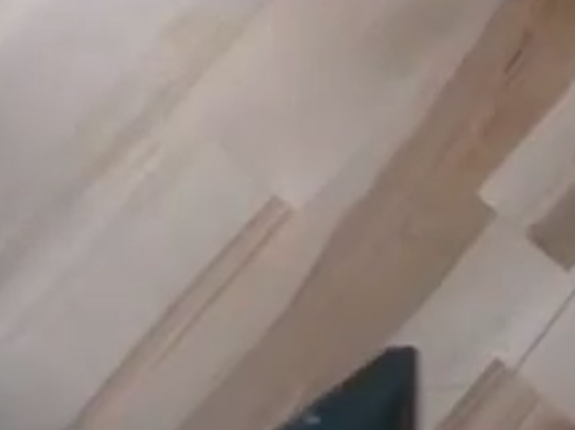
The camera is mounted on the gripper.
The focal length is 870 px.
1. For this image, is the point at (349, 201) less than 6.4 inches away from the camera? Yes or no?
no
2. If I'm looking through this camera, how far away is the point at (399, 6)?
~13.0 inches
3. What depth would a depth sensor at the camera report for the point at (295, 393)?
~12.1 inches
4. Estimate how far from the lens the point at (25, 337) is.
~13.1 inches
